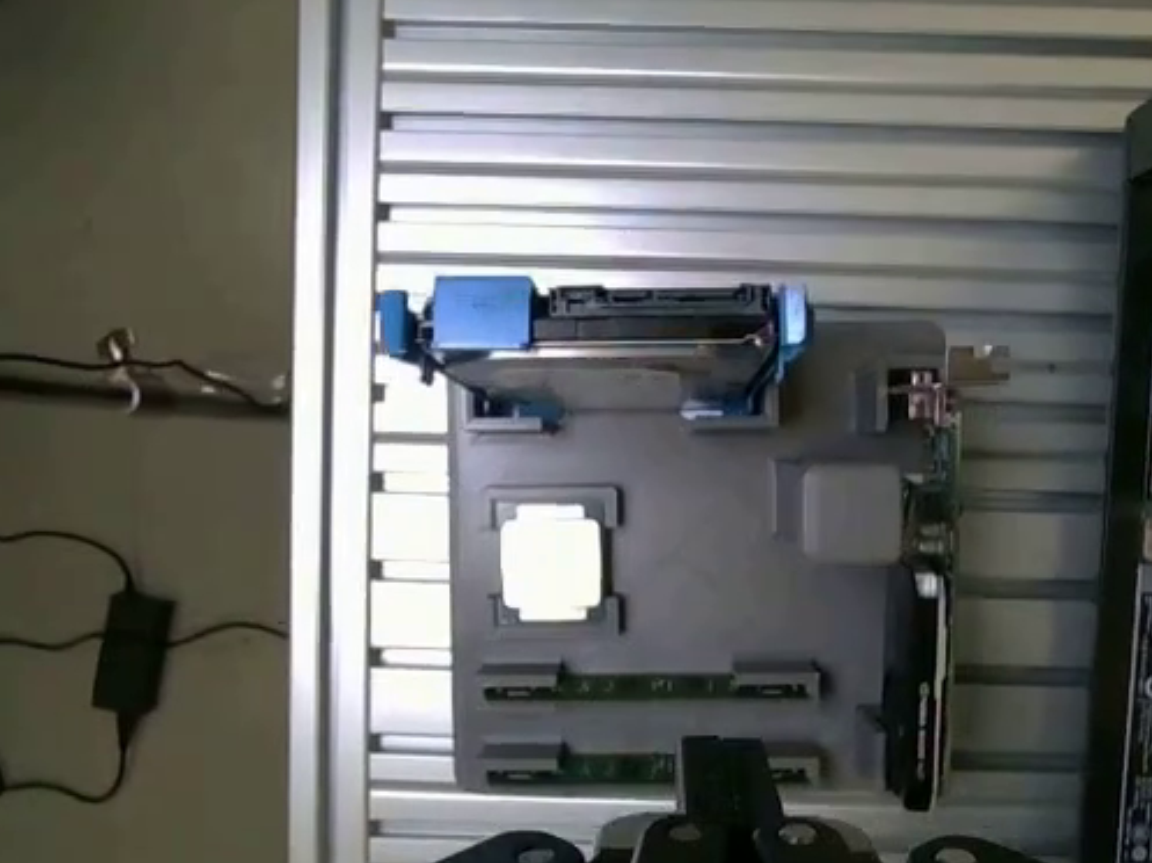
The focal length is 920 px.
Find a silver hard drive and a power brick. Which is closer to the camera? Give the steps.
Silver hard drive: pixel (589, 321), depth ~ 25.0 cm
Power brick: pixel (135, 646), depth ~ 127.1 cm
Compare the depths: 25.0 < 127.1
Closer to the camera: silver hard drive
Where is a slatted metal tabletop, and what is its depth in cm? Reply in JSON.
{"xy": [717, 126], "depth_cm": 40.3}
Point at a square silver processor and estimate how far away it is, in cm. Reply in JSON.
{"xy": [550, 562], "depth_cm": 38.8}
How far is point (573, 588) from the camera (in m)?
0.388
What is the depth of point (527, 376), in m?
0.294
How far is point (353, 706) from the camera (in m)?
0.415
